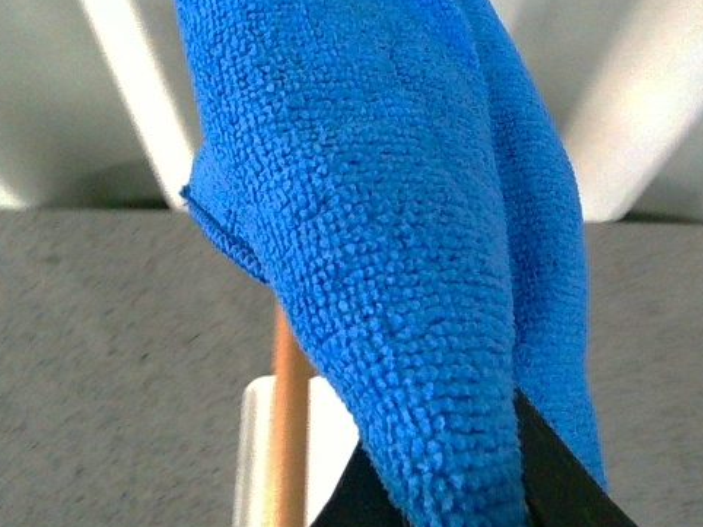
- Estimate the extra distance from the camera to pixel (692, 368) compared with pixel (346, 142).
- ~31.9 centimeters
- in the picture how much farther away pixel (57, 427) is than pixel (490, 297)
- ~28.4 centimeters
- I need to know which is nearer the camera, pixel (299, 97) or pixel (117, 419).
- pixel (299, 97)
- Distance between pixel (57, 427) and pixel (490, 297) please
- ~35.7 centimeters
